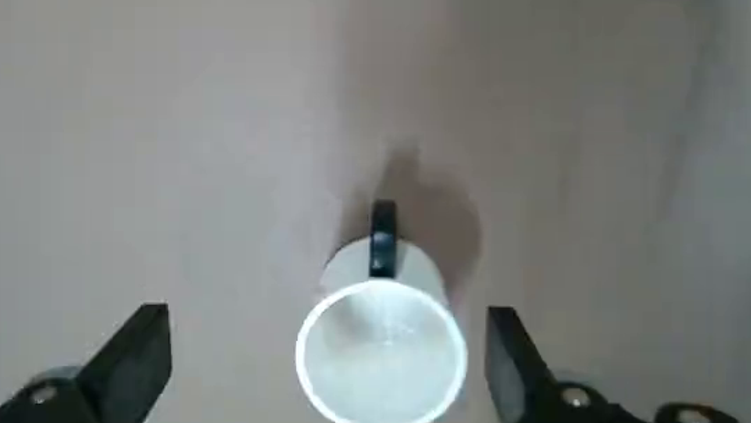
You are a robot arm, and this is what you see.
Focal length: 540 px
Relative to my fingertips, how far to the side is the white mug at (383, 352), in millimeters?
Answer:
Right: 20 millimeters
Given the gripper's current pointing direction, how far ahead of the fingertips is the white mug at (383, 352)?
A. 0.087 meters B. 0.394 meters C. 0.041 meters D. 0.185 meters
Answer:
D
